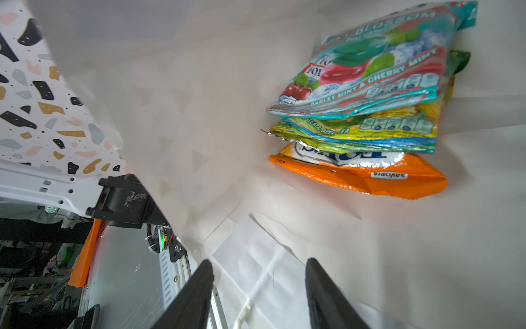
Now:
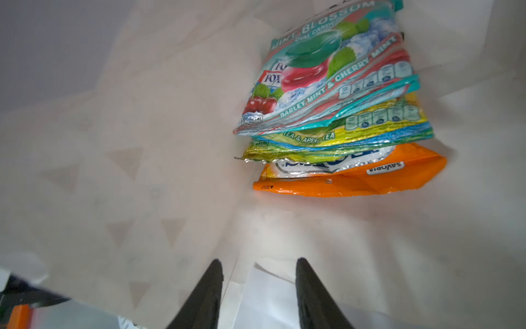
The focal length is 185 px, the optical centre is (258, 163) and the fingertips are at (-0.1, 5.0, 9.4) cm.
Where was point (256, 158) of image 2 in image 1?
[277, 134]
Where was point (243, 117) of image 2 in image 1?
[279, 99]
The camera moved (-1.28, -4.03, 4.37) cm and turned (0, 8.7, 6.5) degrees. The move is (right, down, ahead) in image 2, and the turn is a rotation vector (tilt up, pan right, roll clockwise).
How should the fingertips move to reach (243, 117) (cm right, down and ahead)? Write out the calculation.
In image 1: (279, 99)
Lens distortion: small, but non-square pixels can throw off triangulation
Estimated depth ≈ 18.6 cm
Right of the camera ≈ -1.5 cm
Down from the camera ≈ -4.3 cm
Offset = (right, down, depth) − fingertips = (-1.5, -4.3, 18.6) − (-0.1, 5.0, 9.4) = (-1.4, -9.3, 9.2) cm
Would closing now pinch that exact spot? no
